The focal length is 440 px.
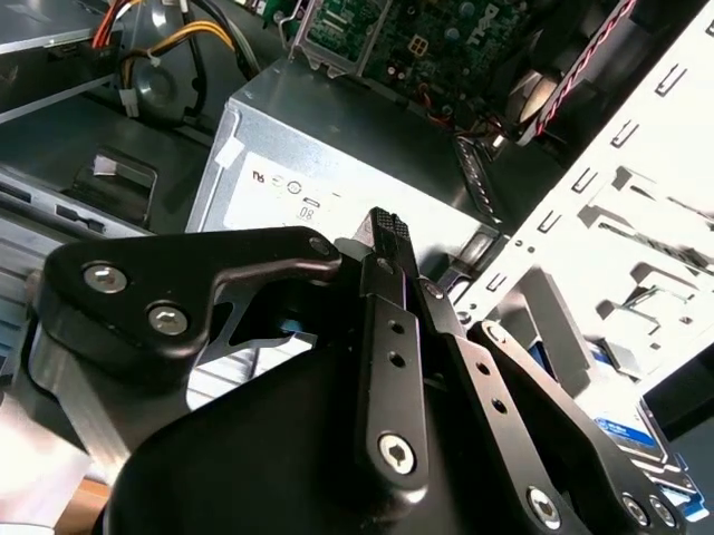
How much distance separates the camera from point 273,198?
210 mm

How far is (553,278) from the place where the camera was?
15.88 inches

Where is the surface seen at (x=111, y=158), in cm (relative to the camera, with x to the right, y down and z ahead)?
(-11.6, -5.1, 20.7)

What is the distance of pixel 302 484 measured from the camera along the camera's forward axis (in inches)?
2.43

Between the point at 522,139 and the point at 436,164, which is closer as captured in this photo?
the point at 522,139

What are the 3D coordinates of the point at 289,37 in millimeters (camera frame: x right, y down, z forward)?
(-44, -151, 289)

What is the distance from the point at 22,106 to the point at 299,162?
0.165m

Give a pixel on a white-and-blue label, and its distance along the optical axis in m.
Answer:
[625,428], 0.349 m

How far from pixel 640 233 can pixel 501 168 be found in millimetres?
186

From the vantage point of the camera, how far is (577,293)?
1.348ft

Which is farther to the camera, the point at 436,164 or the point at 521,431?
the point at 436,164

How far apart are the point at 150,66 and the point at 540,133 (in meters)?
0.278

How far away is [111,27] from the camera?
26.3cm

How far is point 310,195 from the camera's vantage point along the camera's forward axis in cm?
20.8

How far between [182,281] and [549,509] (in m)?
0.071

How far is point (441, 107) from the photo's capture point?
0.313 metres

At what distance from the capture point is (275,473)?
61 millimetres

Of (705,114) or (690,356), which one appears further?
(690,356)
